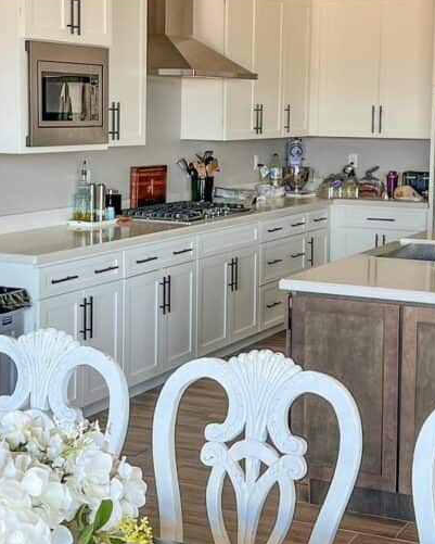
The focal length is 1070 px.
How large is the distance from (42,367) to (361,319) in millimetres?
1762

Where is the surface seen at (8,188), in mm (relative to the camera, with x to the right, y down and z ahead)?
(-1067, -427, 5473)

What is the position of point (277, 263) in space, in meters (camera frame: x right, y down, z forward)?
(0.39, -0.06, 7.04)

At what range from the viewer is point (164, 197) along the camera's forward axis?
693 cm

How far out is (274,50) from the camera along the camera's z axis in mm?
7372

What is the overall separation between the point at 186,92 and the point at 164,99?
252 mm

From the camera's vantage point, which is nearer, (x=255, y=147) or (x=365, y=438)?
(x=365, y=438)

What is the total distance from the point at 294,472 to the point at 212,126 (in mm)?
4990

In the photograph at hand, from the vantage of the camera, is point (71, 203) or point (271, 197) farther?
point (271, 197)

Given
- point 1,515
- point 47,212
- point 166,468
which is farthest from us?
point 47,212

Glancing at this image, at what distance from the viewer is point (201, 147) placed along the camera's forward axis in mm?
7356

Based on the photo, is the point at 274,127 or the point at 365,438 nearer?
the point at 365,438

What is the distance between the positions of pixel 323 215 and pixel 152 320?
2307 mm

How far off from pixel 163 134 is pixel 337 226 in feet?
5.19

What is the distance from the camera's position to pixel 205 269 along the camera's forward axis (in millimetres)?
6168

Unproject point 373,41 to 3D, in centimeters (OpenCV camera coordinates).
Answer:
(113, -166, 763)

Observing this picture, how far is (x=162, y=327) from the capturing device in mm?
5781

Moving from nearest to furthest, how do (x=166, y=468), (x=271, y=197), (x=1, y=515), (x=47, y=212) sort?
(x=1, y=515)
(x=166, y=468)
(x=47, y=212)
(x=271, y=197)

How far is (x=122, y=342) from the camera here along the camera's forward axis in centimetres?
542

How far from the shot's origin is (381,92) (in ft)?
25.2

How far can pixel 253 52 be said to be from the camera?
23.3 ft

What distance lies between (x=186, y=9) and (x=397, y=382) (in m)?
3.55

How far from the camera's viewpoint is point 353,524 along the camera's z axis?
13.4 ft
